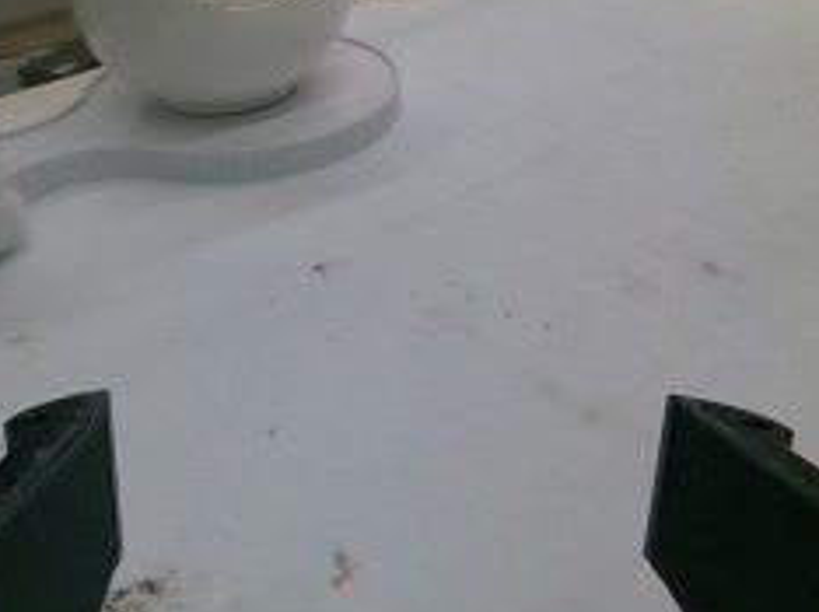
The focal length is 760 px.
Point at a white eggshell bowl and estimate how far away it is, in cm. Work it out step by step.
Position in the image: (215, 43)
Edges: (92, 48), (327, 48)
Apparent span = 327 - 92 = 235 px
Actual span ≈ 10.9 cm
Distance = focal length × actual span / apparent span = 760 × 10.9 / 235 = 35.3 cm
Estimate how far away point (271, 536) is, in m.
0.20
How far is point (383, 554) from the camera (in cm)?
19.8
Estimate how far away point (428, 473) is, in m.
0.22
